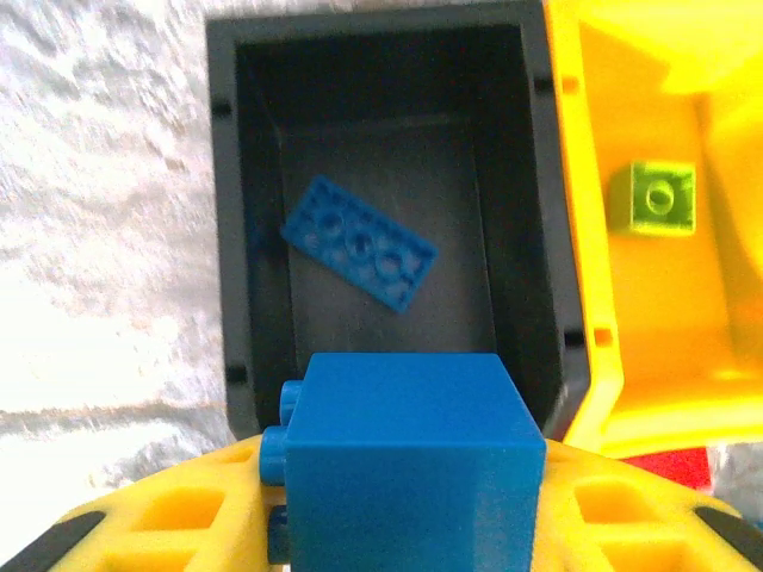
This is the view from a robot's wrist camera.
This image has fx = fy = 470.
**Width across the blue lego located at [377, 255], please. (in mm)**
33 mm

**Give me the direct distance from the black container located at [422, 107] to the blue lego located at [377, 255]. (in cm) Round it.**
8 cm

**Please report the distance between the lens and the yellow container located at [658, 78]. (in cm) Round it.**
21 cm

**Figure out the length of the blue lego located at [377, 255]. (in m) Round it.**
0.06 m

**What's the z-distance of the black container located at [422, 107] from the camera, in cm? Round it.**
23 cm

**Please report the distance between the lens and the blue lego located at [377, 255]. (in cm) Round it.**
21 cm

